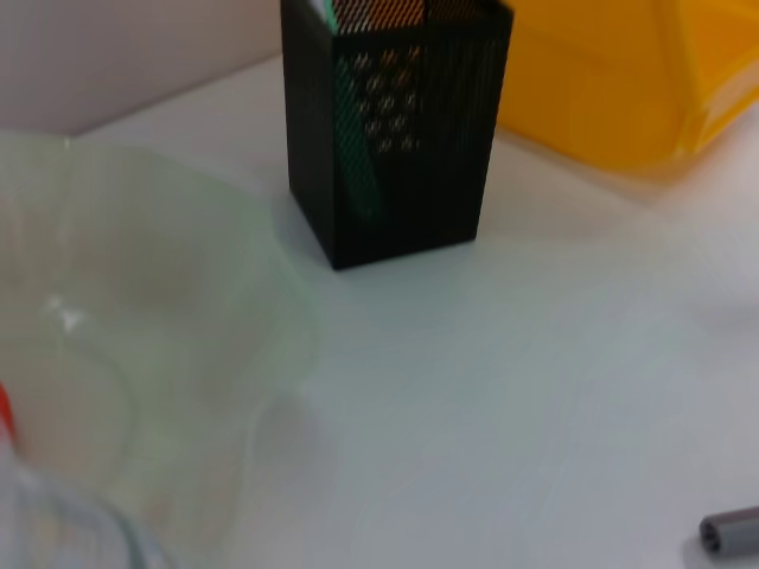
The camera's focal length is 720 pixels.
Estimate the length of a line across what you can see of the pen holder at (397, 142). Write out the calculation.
Physical size ≈ 9.2 cm
Edge pixels: (287, 135), (492, 135)
Apparent size = 492 − 287 = 205 px
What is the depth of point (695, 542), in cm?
22.7
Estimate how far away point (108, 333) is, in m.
0.278
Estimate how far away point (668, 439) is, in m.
0.255
